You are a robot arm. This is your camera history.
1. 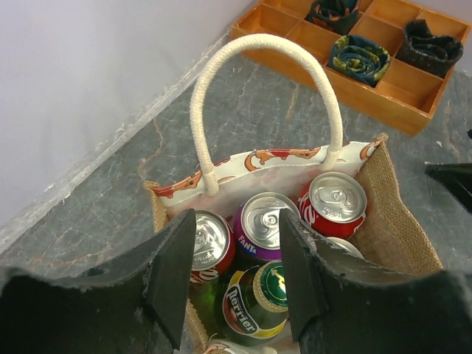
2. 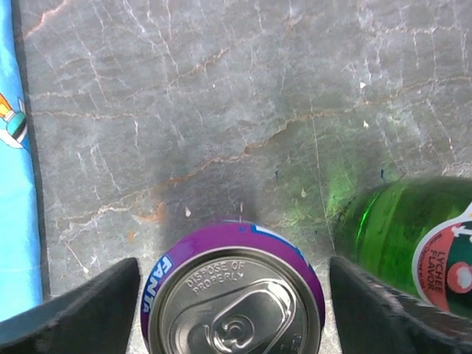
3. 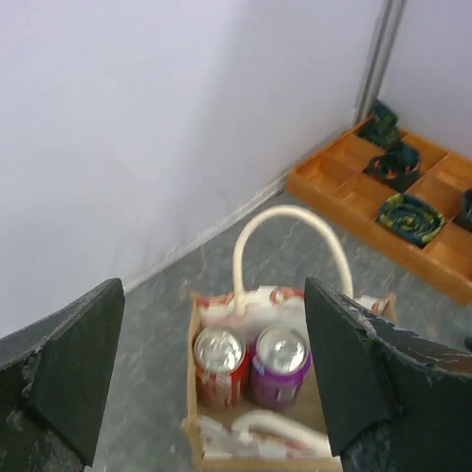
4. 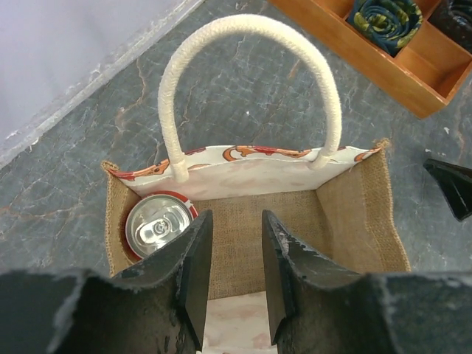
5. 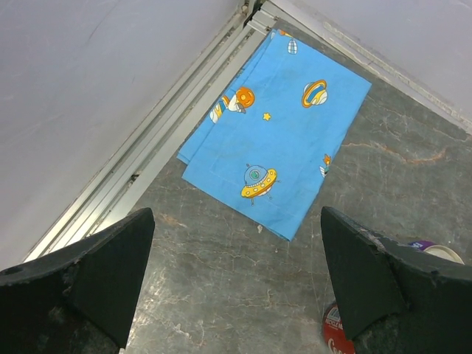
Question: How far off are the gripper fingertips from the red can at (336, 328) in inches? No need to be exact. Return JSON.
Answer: {"result_in": 10}

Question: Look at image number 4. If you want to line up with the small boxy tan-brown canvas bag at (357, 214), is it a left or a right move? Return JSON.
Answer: {"result": "right"}

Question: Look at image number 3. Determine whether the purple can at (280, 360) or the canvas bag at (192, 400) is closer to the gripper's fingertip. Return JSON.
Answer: {"result": "canvas bag"}

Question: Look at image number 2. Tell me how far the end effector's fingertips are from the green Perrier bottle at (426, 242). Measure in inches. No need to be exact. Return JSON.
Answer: {"result_in": 3}

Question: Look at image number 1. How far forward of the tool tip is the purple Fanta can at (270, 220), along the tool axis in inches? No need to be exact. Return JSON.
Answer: {"result_in": 2}

